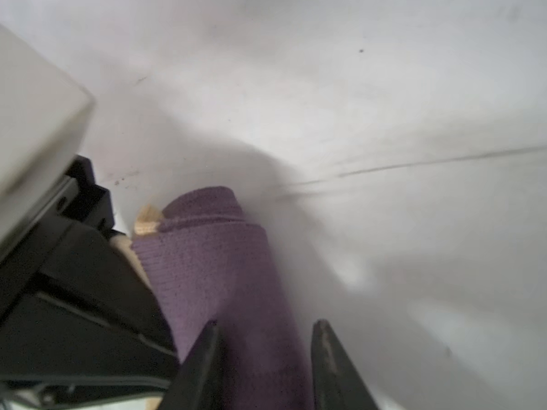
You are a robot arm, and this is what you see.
(1) Which direction, left or right, aligns the end effector with the purple fabric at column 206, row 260?
[A] right
[B] left
Solution: [B]
(2) Guess how far the purple fabric is from the lens.
[A] 0.193 m
[B] 0.716 m
[C] 0.372 m
[D] 0.100 m
Solution: [D]
(3) Do the fingers need to come up or go down in the wrist cam's view to aim at the purple fabric?
[A] down
[B] up
Solution: [B]
